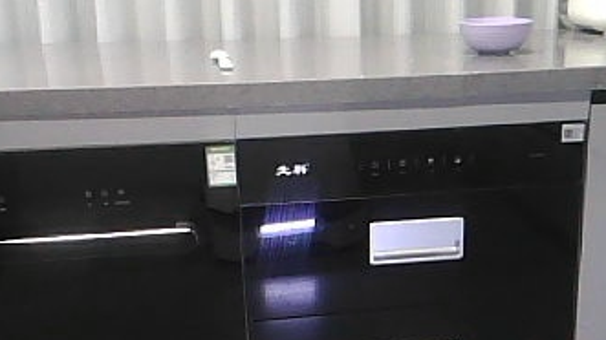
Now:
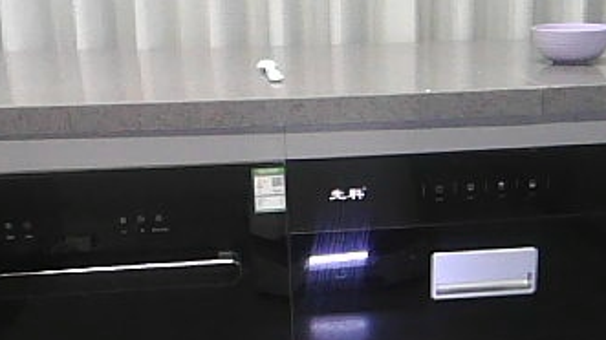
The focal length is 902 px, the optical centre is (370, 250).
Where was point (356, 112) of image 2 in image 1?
[298, 95]
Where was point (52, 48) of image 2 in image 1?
[17, 42]
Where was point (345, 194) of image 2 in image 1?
[290, 170]
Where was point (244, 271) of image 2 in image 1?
[200, 239]
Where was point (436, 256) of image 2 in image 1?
[374, 226]
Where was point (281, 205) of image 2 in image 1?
[232, 180]
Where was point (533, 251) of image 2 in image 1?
[460, 220]
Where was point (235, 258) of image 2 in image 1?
[191, 228]
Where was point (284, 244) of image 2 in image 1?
[236, 215]
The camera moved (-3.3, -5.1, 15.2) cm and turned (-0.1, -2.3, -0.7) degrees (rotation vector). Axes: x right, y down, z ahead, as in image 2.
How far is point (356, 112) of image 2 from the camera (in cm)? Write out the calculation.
Same point in image 1: (298, 95)
Lens distortion: small
Without the rotation = (298, 95) rotated by (0.1, 2.3, 0.7) degrees = (336, 93)
Disparity in x = 336 − 356 = -20 px
Pixels from centre = 336 − 370 = -34 px
Depth = (focal length × move right − pixels from centre × move ahead) / disparity = (902 × (-3.3) − (-34) × 15.2) / (-20) = (-2976.6 − (-516.8)) / (-20) = -2459.8 / (-20) = 123.0 cm
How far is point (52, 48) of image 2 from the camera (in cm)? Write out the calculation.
Same point in image 1: (17, 42)
Lens distortion: small
Without the rotation = (17, 42) rotated by (0.1, 2.3, 0.7) degrees = (61, 39)
Disparity in x = 61 − 52 = 9 px, too small to triangulate
Depth by eye ≈ 178.7 cm
